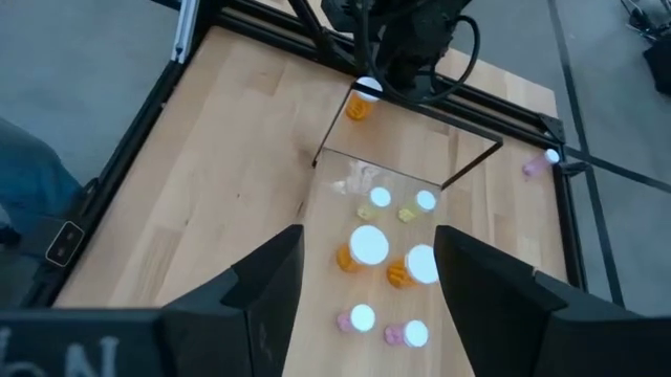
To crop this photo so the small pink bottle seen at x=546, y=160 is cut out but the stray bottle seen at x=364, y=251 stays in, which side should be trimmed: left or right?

right

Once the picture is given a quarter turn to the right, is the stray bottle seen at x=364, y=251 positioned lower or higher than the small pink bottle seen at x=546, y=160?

higher

